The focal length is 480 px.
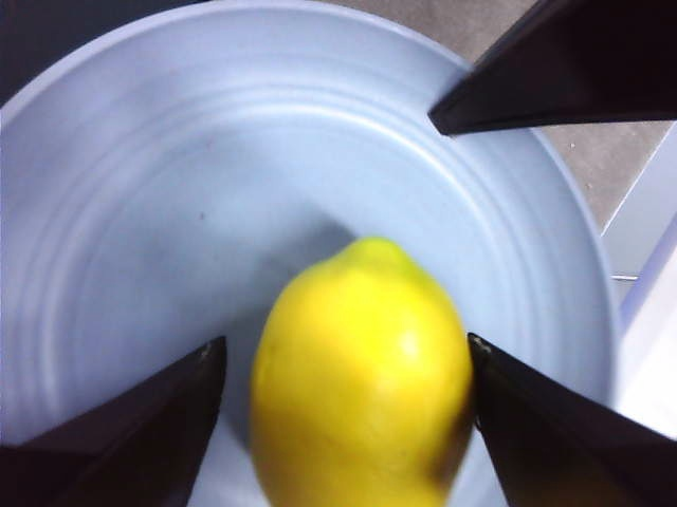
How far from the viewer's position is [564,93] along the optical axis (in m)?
0.11

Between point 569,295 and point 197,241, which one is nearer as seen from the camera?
point 197,241

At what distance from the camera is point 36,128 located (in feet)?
0.39

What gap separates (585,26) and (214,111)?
0.10m

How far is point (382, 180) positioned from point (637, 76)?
0.257 feet

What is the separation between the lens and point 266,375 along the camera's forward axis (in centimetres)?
10.2

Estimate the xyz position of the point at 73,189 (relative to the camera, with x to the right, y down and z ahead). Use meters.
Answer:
(-0.072, -0.017, 0.128)

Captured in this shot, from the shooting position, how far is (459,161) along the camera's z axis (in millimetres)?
164

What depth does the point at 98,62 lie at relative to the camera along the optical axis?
0.404 feet

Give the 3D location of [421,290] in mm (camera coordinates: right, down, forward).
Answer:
(17, 8, 107)

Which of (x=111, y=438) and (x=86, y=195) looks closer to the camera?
(x=111, y=438)

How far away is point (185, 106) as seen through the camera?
138 millimetres

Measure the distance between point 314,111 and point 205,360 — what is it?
8.6 centimetres

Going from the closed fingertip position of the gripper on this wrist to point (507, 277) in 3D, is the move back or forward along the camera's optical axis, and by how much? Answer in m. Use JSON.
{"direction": "forward", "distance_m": 0.033}

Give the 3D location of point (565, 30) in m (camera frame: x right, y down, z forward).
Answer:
(0.046, -0.047, 0.102)

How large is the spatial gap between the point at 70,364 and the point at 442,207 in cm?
12.0

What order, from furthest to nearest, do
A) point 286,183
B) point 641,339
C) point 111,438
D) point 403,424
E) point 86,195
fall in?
point 641,339 > point 286,183 > point 86,195 > point 403,424 > point 111,438

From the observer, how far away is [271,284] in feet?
0.48

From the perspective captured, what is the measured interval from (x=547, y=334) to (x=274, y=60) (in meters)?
0.12

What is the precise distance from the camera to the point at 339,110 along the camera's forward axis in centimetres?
15.3

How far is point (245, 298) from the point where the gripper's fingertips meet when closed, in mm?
35

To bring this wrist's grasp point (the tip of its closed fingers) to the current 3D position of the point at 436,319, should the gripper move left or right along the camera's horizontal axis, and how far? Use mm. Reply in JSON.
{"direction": "right", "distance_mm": 19}

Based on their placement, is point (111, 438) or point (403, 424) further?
point (403, 424)

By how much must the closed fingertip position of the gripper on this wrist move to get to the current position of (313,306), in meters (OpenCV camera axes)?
(-0.007, -0.016, -0.032)

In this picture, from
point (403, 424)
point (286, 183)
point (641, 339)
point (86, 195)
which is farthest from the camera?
point (641, 339)

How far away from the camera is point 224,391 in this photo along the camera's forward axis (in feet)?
0.44

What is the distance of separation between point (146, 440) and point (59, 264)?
73mm
